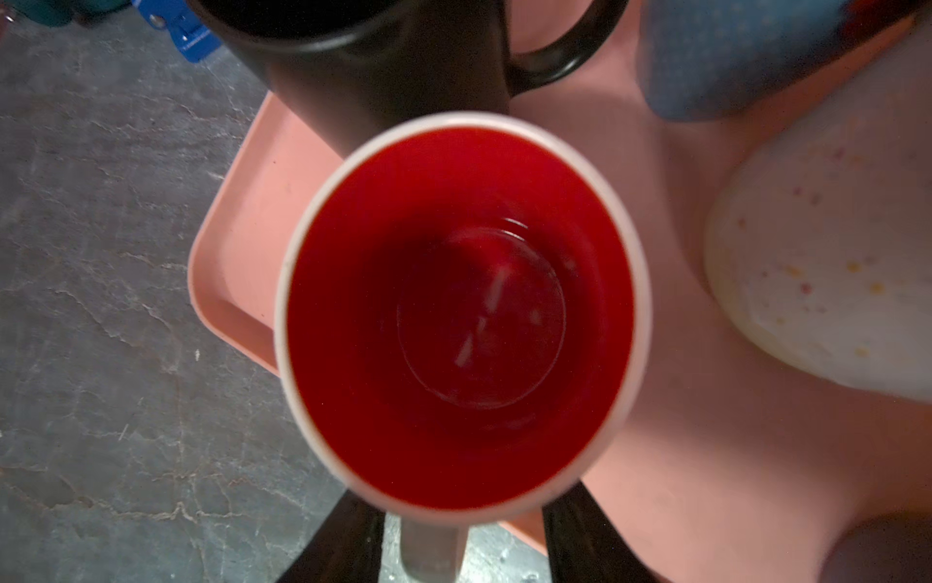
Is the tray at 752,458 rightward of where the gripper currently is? yes
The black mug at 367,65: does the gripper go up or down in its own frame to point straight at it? up
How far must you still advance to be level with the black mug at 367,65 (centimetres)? 2.4
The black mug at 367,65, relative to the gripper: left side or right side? left
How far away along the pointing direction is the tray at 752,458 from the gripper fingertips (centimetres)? 2.3
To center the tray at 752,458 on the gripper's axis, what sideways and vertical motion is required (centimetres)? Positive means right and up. [11.6, -2.8]
